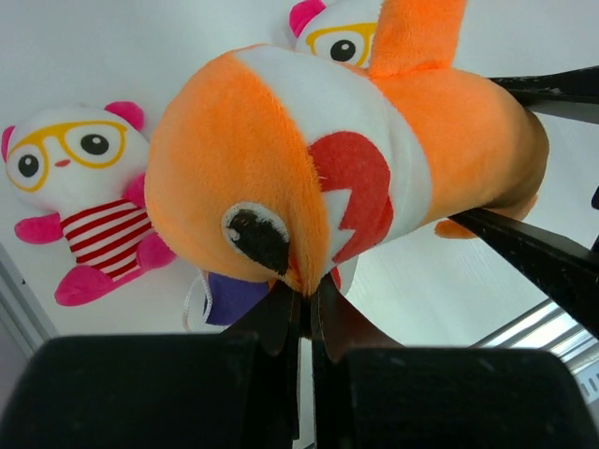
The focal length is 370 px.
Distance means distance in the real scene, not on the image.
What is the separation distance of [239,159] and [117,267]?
0.304 m

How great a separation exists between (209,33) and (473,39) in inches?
11.76

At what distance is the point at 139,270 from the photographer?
1.171ft

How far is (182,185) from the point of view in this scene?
3.82 inches

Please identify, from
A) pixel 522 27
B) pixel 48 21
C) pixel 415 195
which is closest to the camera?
pixel 415 195

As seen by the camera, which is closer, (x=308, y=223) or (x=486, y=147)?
(x=308, y=223)

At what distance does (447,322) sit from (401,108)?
0.363 m

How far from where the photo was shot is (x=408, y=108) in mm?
120

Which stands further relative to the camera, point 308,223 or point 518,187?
point 518,187

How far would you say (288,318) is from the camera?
87mm

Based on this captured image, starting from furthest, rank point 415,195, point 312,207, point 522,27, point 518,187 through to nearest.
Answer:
point 522,27
point 518,187
point 415,195
point 312,207

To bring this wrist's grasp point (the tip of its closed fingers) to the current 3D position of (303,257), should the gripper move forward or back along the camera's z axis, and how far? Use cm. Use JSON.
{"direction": "back", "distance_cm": 5.1}

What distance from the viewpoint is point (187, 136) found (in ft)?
0.314

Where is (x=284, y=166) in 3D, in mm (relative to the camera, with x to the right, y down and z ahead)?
(-5, -15, 90)

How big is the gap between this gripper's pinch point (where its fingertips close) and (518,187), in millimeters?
105

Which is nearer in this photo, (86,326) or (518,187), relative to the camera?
(518,187)

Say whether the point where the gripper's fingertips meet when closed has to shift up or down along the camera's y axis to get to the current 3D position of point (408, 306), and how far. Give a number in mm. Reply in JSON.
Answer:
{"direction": "down", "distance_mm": 74}

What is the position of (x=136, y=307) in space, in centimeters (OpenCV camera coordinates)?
(-18.6, 9.1, 40.2)

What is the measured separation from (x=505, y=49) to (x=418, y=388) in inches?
19.50

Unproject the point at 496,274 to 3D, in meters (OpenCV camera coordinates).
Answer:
(0.224, 0.058, 0.423)

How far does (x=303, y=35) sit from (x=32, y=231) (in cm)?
30.9

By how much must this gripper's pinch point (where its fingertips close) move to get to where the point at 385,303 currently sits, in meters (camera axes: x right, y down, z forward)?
(0.091, 0.070, 0.268)

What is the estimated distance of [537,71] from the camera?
41.9cm

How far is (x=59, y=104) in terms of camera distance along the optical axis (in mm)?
392

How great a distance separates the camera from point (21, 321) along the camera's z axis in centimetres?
41.6

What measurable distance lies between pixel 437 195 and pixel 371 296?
11.91 inches

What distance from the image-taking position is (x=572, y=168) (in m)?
0.424
